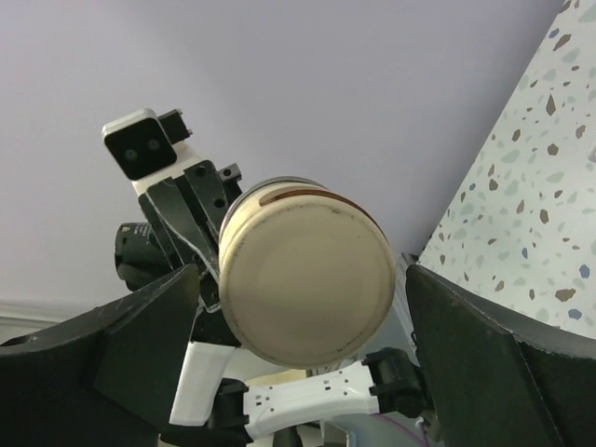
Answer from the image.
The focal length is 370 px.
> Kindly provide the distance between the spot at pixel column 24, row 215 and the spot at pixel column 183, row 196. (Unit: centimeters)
~56.5 cm.
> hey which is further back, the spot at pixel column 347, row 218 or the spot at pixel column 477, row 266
The spot at pixel column 477, row 266.
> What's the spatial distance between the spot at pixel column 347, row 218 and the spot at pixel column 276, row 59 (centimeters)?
~50.2 cm.
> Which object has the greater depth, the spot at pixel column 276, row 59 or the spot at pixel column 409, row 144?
The spot at pixel column 409, row 144.
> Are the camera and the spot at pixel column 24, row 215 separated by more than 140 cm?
No.
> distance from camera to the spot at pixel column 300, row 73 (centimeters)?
~56.7 cm.
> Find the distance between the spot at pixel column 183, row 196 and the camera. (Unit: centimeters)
~25.8 cm.
